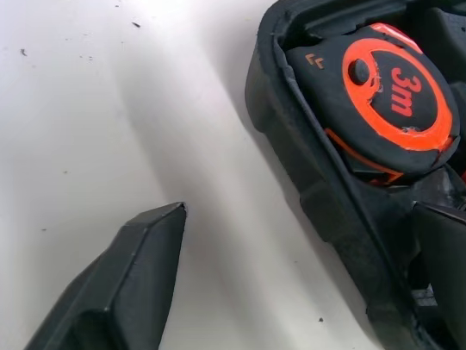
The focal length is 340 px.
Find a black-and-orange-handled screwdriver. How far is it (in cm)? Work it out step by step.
Location: (380, 100)
Edge pixels: (345, 36), (422, 173)
Size in pixels = sqrt((422 - 345)^2 + (173 - 36)^2) = 157 px
Actual size ≈ 5.0 cm
Distance = focal length * actual size / size in pixels = 340 * 5.0 / 157 = 10.8 cm
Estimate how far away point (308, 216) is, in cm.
10.9
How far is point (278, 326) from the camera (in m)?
0.104
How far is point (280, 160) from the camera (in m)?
0.109
